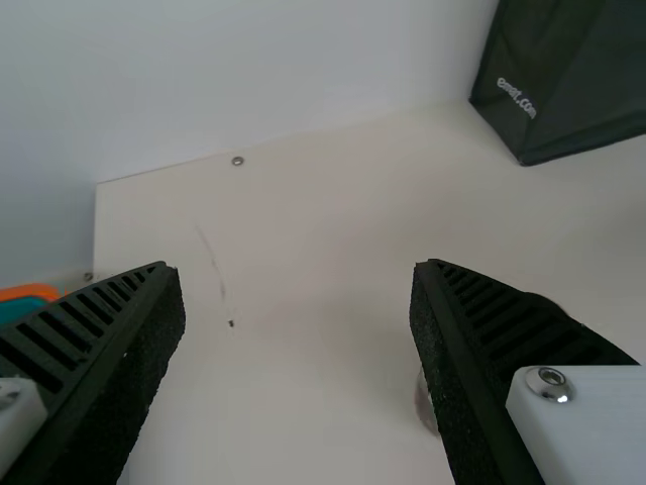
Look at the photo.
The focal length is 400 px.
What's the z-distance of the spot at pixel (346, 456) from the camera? 30 cm.
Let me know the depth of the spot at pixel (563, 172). 45 cm.
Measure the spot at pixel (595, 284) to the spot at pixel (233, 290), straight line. 35 cm.
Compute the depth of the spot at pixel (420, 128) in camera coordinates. 50 cm.
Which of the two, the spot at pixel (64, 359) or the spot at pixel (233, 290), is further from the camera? The spot at pixel (233, 290).
